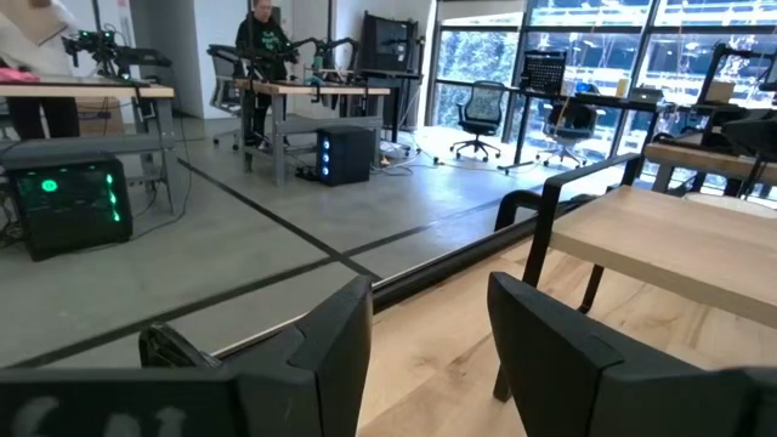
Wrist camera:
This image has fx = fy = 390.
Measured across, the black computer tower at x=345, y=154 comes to 50.1 cm.
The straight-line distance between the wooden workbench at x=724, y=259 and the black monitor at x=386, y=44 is 380.3 cm.
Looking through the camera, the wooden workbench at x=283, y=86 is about 302.8 cm away.
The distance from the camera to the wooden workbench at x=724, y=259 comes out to 24.2 cm.
